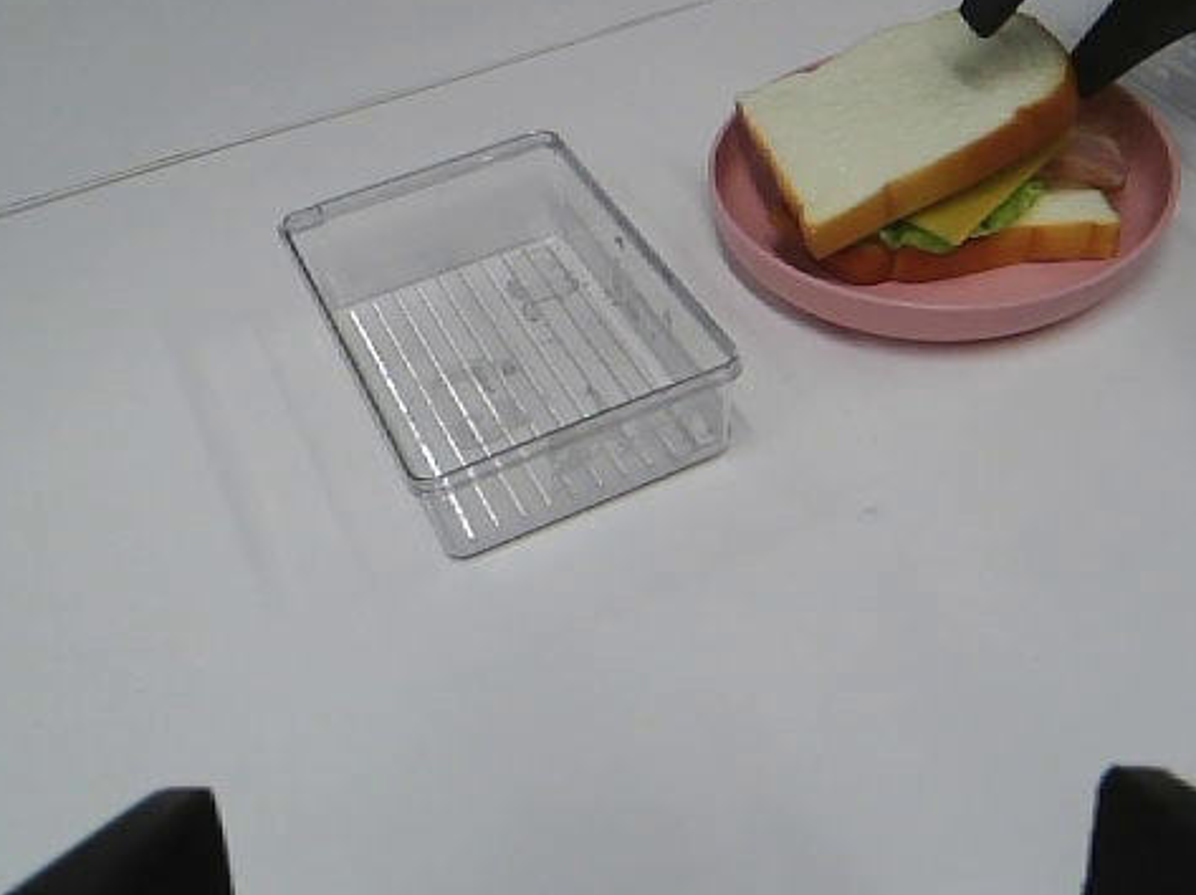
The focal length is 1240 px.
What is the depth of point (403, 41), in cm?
74.2
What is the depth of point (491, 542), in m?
0.475
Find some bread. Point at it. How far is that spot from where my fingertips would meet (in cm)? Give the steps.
Where the fingertips would meet: pixel (649, 864), depth ~ 12.1 cm
Bread: pixel (871, 135), depth ~ 54.2 cm
Forward = object depth - fingertip depth = 54.2 - 12.1 = 42.1 cm
Right of the fingertips ~ 9.6 cm
Down from the fingertips ~ -20.5 cm
Total distance = sqrt(forward**2 + right**2 + down**2) = sqrt(42.1**2 + 9.6**2 + (-20.5)**2) = 47.8 cm
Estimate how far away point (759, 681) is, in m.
0.428
